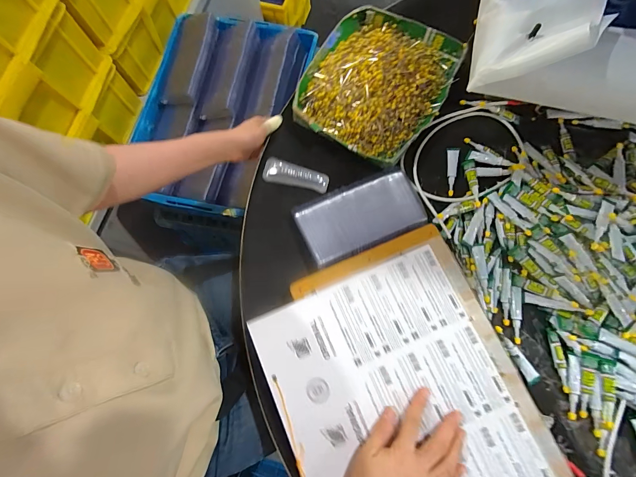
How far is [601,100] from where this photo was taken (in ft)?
1.240

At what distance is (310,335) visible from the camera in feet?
1.443

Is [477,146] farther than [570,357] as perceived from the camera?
Yes

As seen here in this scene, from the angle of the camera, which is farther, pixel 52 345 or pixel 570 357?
pixel 570 357

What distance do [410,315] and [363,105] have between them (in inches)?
13.05

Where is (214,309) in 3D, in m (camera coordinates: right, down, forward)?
(-0.183, 0.124, 0.564)

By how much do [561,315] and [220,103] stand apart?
0.816 m

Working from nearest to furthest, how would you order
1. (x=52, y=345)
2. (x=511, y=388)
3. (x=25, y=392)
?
(x=25, y=392)
(x=52, y=345)
(x=511, y=388)

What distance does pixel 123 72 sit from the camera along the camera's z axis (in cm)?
74.2

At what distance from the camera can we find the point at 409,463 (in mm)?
379

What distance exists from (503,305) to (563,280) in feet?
0.296

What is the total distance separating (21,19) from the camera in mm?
524

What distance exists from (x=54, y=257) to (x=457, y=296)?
448mm

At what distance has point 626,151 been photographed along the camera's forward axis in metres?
0.545

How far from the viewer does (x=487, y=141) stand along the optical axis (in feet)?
1.818

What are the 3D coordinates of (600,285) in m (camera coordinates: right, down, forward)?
(0.406, 0.067, 0.468)

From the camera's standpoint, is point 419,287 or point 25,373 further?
point 419,287

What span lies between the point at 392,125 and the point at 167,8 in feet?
2.349

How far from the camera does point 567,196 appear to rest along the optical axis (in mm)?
496

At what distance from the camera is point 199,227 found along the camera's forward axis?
2.719ft

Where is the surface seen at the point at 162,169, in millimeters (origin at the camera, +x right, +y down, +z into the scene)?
(-221, -98, 453)

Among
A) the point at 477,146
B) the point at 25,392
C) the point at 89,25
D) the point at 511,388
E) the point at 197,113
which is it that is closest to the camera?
the point at 25,392

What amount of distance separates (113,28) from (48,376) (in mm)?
794
